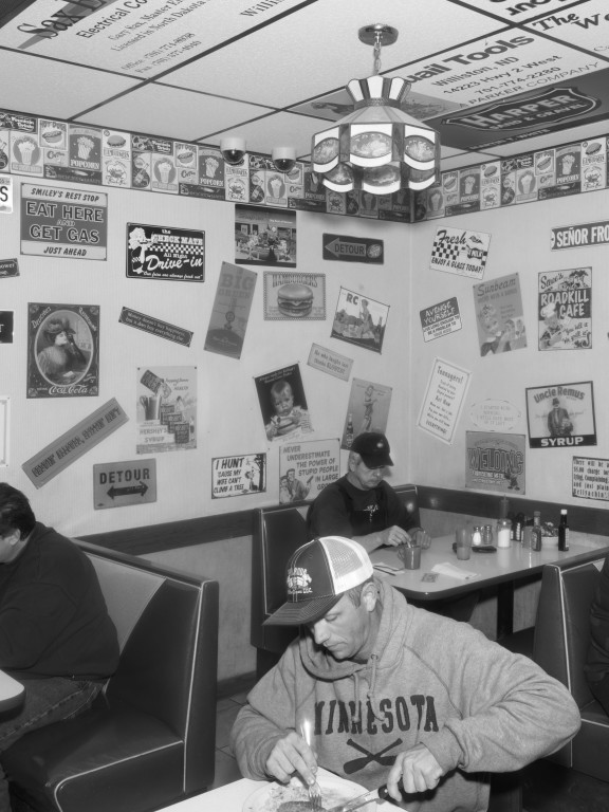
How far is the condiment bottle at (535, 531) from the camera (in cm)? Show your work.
Endpoints: (536, 511), (536, 551)
True size ≈ 19.7 cm
Size in the image = 551 - 511 = 40 px
Focal length ≈ 880 px
Depth = focal length × true size / size in the image = 880 × 19.7 / 40 = 433.4 cm
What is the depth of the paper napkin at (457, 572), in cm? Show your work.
Endpoints: (433, 566), (476, 576)
True size ≈ 18.7 cm
Size in the image = √((476 - 433)² + (576 - 566)²) = 44 px
Depth = focal length × true size / size in the image = 880 × 18.7 / 44 = 374.0 cm
